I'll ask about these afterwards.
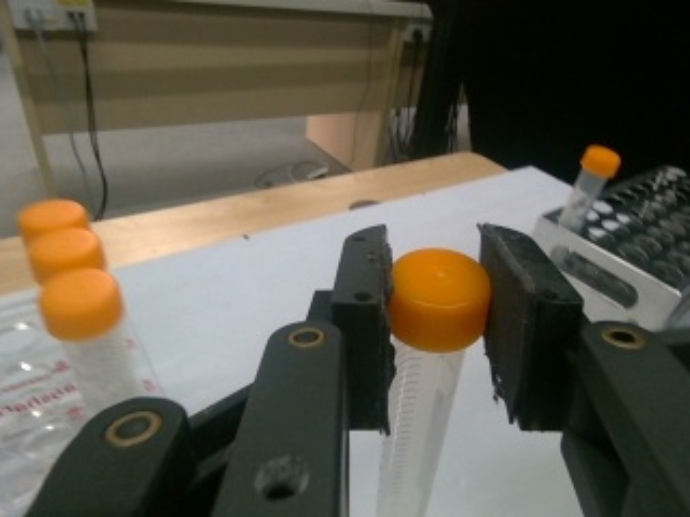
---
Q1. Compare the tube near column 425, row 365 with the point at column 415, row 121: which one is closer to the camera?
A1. the tube near column 425, row 365

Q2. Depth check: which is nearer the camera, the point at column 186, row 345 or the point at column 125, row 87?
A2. the point at column 186, row 345

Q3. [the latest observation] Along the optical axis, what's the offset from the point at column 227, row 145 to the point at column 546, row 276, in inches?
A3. -83.2 in

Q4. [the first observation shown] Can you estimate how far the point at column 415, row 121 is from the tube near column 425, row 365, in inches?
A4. 60.4 in

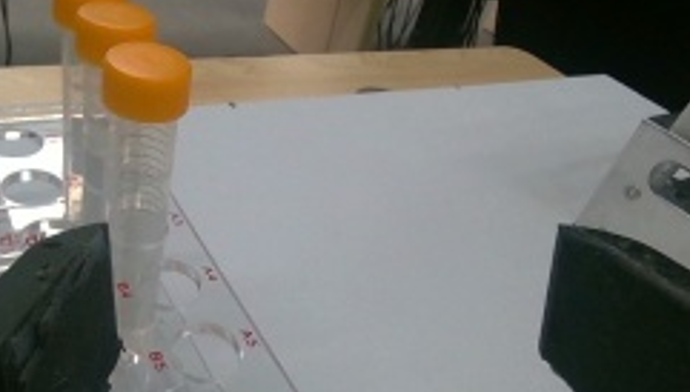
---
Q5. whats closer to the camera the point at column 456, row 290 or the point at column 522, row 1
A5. the point at column 456, row 290

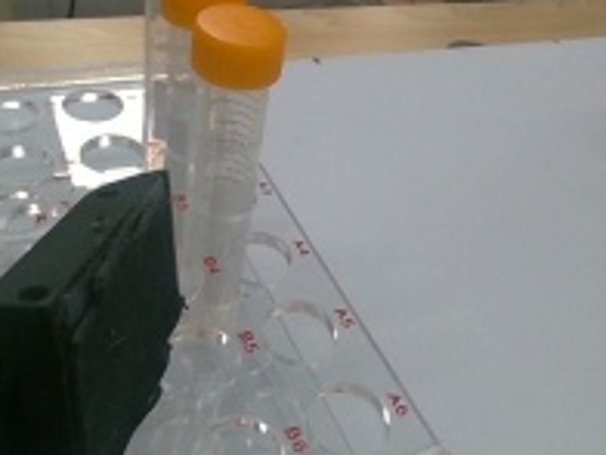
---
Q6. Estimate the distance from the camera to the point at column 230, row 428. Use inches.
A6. 5.3 in

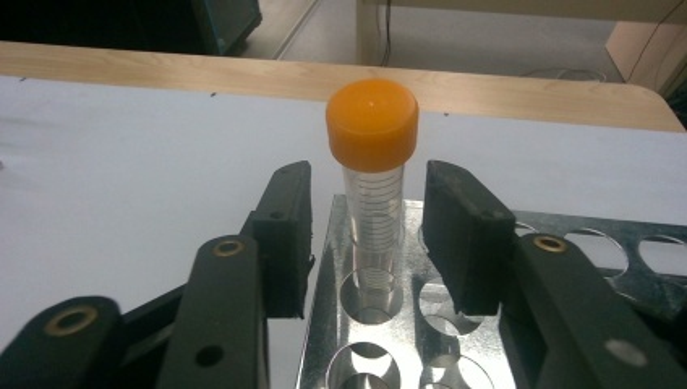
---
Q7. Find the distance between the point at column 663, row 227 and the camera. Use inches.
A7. 4.6 in

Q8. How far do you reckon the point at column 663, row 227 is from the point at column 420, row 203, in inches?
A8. 3.2 in

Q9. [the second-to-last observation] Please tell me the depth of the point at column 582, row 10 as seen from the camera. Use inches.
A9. 23.1 in

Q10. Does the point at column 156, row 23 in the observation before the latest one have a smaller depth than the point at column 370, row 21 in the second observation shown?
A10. yes

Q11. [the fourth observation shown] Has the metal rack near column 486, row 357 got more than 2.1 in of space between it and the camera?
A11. yes

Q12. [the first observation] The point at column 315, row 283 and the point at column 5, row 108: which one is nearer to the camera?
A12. the point at column 315, row 283

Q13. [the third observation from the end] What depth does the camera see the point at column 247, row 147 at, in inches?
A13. 14.0 in

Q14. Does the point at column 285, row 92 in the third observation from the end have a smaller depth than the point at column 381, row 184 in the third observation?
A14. no

